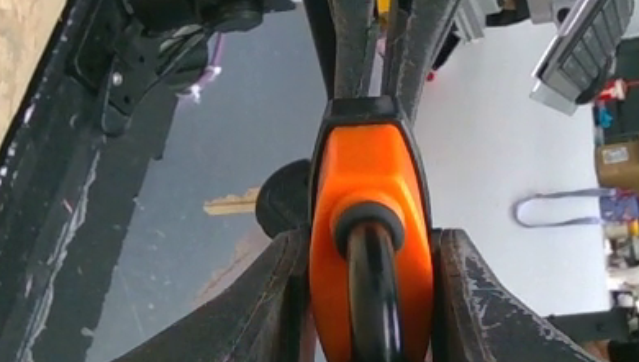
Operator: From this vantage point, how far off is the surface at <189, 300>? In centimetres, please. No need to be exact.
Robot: 61cm
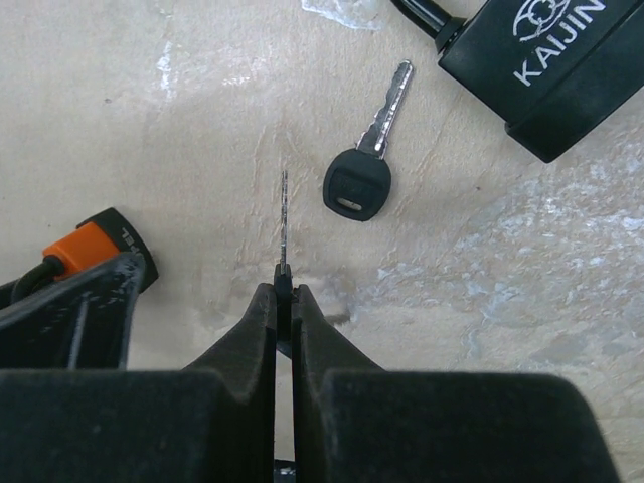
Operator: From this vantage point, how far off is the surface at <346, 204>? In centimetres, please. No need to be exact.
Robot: 19cm
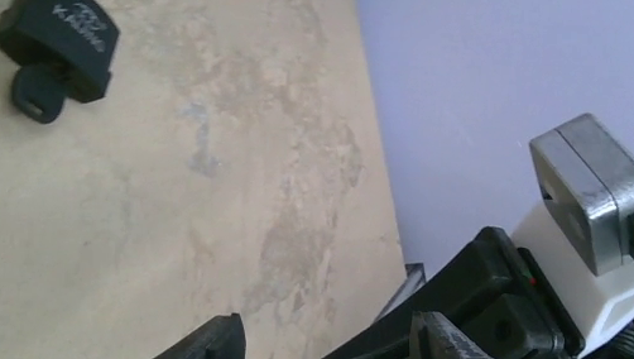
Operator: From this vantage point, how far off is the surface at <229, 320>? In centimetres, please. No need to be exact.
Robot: 14cm
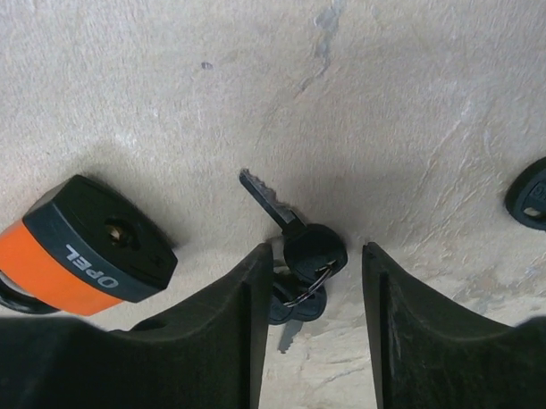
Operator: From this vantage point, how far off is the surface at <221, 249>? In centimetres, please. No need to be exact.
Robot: 15cm
